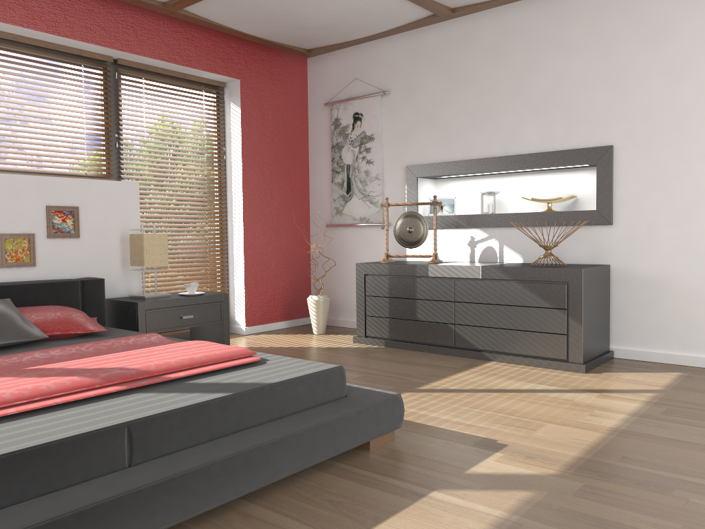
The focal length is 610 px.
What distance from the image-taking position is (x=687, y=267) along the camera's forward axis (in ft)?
12.1

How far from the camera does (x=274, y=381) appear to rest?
6.96 feet

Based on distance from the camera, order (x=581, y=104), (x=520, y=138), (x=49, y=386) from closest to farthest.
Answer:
(x=49, y=386), (x=581, y=104), (x=520, y=138)

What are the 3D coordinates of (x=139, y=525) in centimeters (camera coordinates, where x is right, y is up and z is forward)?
(-54, -65, 153)

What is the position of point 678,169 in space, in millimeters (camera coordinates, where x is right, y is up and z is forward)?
(1969, 576, 3687)

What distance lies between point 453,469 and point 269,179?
3628mm

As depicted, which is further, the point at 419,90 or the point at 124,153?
the point at 419,90

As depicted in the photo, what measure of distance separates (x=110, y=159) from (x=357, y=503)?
3.39 meters

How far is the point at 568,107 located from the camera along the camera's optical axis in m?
4.10

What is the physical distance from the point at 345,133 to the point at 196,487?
13.4 feet

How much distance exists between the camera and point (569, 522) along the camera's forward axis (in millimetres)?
1717

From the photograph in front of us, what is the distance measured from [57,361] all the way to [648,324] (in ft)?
11.0

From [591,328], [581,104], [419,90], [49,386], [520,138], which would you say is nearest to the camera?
[49,386]

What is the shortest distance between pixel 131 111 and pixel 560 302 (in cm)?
330

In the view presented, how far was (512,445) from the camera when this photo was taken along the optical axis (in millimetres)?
2348

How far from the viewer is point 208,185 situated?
5013 mm

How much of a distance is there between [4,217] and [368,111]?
9.42ft

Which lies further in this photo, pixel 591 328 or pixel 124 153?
pixel 124 153

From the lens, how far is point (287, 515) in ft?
5.85

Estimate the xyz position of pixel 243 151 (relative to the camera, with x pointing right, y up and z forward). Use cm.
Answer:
(-90, 94, 504)

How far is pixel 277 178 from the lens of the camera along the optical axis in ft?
17.5

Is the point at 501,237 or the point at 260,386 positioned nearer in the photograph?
the point at 260,386

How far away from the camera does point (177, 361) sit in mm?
2261
